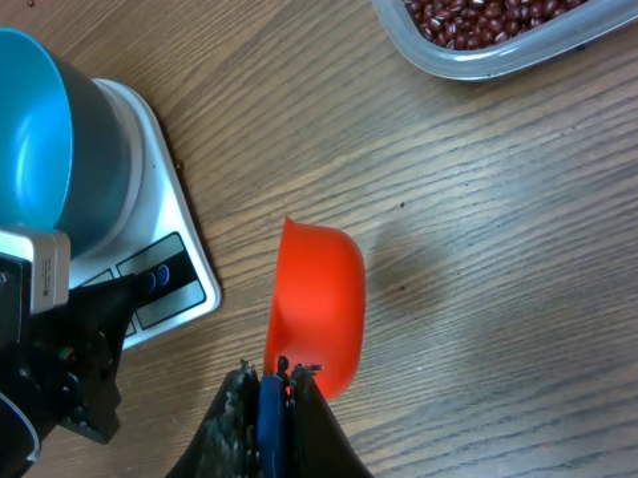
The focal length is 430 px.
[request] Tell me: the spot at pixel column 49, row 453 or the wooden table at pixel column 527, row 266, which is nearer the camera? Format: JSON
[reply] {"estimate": "wooden table at pixel column 527, row 266"}
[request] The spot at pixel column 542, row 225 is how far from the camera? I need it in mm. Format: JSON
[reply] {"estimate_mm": 244}
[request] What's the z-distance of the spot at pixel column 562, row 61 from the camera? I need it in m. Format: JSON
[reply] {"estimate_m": 0.241}
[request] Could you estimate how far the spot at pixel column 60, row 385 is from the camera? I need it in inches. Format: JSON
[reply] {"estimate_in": 8.7}
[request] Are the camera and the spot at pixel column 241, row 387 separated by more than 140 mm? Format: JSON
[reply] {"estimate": false}
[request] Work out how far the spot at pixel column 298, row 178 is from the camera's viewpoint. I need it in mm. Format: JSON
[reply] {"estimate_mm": 295}
